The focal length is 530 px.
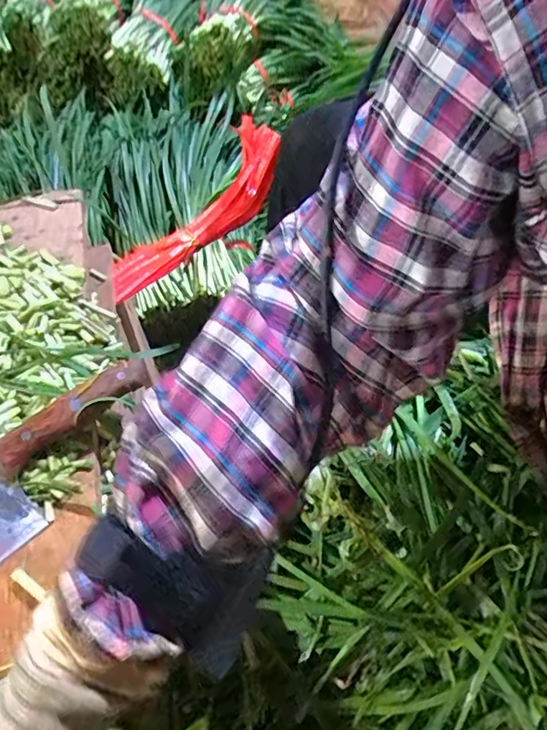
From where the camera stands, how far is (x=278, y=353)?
249 millimetres

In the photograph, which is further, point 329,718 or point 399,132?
point 329,718

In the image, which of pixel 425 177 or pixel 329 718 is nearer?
pixel 425 177

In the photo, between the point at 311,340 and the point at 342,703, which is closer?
the point at 311,340

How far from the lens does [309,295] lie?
0.857 feet

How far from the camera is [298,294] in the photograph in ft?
0.86

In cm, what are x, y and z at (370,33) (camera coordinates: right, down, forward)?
(27.1, -93.0, 147.6)

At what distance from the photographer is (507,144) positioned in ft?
0.67

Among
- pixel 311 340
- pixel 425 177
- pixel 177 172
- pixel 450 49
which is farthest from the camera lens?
pixel 177 172

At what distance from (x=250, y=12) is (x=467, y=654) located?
35.37 inches

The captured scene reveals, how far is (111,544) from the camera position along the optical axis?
0.23 meters

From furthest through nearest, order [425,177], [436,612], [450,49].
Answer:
1. [436,612]
2. [425,177]
3. [450,49]

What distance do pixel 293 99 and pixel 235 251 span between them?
34.0cm

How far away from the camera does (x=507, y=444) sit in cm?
42.6

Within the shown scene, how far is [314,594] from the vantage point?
376 millimetres

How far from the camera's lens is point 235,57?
2.638 feet

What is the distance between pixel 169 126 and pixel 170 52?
0.14m

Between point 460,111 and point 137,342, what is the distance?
541mm

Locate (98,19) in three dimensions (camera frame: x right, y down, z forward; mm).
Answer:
(-280, -553, 842)

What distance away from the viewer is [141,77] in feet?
2.81

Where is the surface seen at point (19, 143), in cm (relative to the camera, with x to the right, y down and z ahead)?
(-41.8, -36.5, 86.5)

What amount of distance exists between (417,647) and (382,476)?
117 millimetres

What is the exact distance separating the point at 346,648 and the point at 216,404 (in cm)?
22.8
